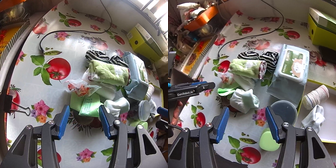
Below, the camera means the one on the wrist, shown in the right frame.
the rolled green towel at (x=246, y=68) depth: 9 inches
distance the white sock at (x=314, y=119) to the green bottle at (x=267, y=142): 5 inches
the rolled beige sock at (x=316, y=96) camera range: 7 inches
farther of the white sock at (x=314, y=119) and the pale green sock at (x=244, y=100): The pale green sock
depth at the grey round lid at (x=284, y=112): 7 inches
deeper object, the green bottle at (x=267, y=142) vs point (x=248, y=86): Point (x=248, y=86)
